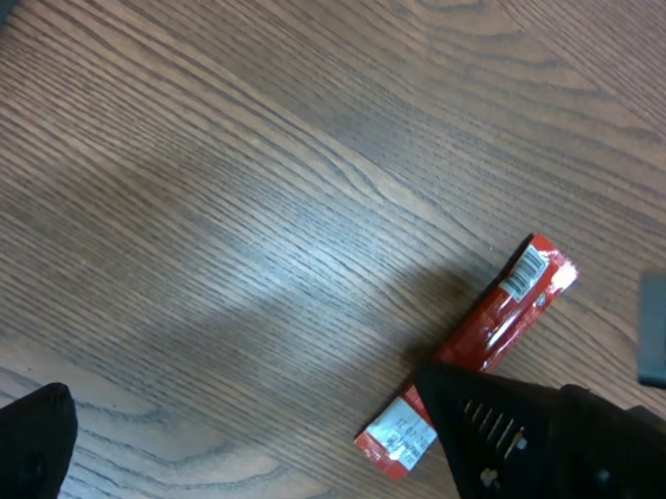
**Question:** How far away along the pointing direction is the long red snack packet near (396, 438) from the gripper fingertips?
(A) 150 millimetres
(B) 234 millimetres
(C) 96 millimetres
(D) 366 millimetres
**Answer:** C

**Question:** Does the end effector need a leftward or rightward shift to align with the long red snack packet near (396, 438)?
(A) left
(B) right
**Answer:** B

